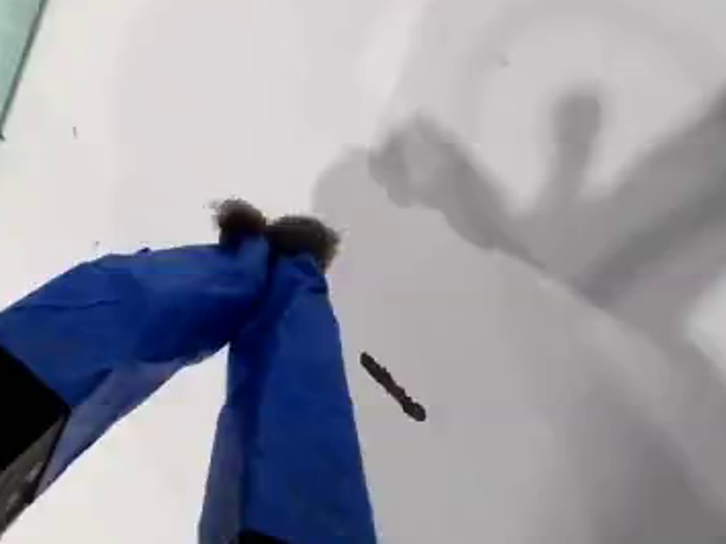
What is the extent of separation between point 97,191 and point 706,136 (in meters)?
0.154

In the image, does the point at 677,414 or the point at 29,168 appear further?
the point at 29,168

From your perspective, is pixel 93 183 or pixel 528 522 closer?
pixel 528 522

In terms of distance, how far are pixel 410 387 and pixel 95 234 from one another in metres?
0.105

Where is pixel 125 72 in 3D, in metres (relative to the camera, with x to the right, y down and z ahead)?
(-0.057, -0.048, 0.239)

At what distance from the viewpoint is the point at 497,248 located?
0.590 feet

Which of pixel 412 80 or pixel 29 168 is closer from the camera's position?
pixel 412 80

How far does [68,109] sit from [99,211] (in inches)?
1.09

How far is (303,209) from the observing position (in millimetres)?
208

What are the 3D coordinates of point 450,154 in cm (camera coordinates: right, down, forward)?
(1.5, -2.1, 18.3)

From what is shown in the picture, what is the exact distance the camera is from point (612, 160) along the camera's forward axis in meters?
0.164

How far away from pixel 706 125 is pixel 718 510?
59 mm

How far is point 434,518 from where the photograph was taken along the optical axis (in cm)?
19.9

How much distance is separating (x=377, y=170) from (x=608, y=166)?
4.6 cm

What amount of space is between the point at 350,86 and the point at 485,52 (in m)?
0.030

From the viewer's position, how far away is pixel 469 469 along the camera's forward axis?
192 mm

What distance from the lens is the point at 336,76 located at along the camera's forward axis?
0.197 m

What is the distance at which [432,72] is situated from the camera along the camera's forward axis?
0.182 m

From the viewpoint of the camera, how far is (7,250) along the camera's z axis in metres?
0.290

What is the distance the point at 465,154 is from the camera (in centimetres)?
18.1

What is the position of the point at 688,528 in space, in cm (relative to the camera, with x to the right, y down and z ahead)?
(5.2, 4.1, 16.6)
